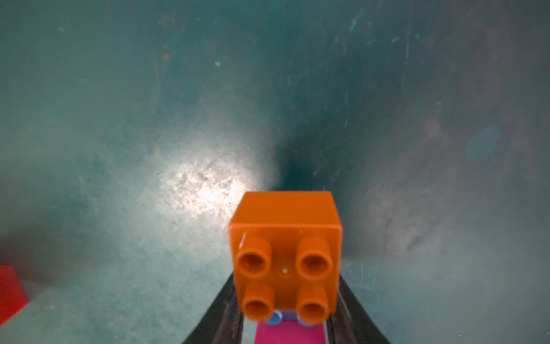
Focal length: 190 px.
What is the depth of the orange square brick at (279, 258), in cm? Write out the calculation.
Real size ≈ 3.2 cm
Edges: (232, 258), (340, 258)
Size in the image = 340 − 232 = 108 px
Depth = focal length × real size ÷ size in the image = 190 × 3.2 ÷ 108 = 5.6 cm
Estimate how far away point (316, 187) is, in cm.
9.2
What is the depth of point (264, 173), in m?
0.09
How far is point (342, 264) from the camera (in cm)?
10.6
